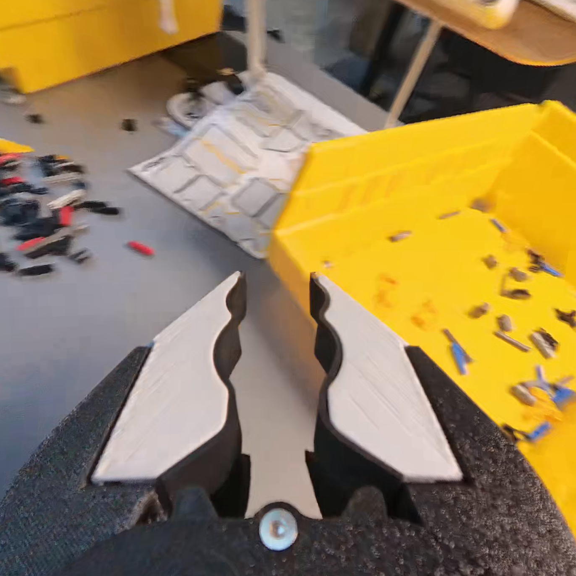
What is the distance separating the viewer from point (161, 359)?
88 millimetres

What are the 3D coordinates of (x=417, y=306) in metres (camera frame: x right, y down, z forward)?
(0.102, 0.017, 0.267)

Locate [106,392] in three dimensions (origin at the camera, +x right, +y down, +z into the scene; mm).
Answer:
(-42, 25, 77)

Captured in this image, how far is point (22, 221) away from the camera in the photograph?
22.4cm

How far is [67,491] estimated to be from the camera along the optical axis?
57mm

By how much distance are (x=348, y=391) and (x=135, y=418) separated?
48 millimetres

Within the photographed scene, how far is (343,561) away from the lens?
0.150 ft

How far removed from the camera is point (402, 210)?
285 millimetres

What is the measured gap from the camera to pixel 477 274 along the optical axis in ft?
1.011

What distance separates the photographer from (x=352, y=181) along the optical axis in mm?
216

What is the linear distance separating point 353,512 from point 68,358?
187 mm

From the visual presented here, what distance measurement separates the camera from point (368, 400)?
0.076 meters

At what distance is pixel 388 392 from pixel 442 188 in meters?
0.269

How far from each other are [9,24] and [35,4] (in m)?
0.024

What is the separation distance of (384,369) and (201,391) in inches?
1.79

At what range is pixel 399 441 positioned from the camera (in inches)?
2.65

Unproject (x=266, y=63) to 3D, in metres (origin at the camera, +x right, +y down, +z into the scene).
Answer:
(-0.026, -0.278, 0.446)

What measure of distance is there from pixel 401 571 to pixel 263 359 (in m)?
0.173
